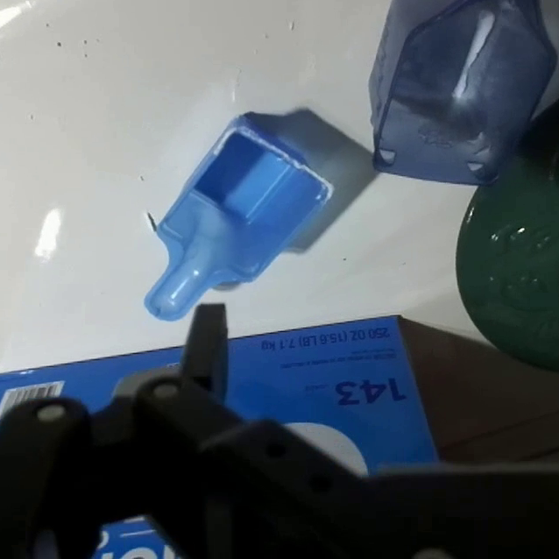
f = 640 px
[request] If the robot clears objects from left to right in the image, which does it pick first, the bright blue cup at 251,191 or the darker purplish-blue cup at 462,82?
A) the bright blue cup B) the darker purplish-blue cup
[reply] A
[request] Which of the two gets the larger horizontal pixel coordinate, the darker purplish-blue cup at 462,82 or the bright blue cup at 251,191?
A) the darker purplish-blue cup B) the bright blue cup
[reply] A
